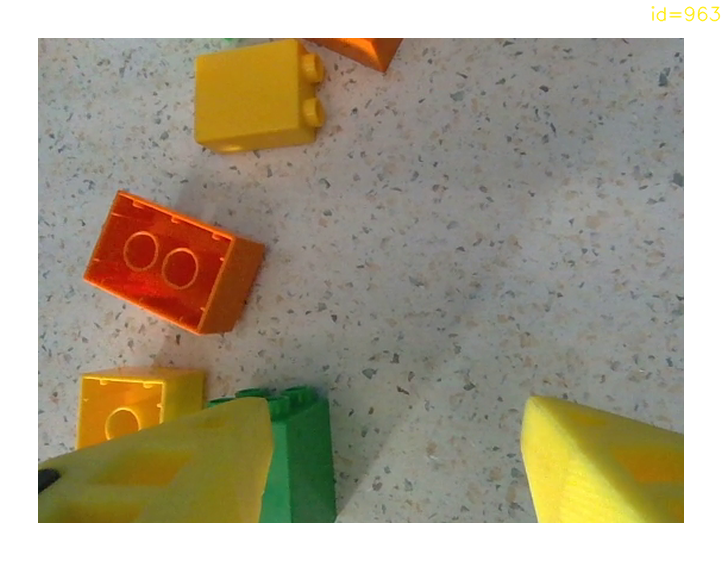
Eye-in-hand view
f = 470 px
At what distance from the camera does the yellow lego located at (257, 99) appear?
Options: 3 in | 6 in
6 in

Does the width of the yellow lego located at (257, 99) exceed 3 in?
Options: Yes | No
No

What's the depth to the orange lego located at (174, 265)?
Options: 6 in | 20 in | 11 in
6 in

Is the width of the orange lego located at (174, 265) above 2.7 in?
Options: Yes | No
No

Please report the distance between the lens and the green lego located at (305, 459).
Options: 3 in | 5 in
5 in

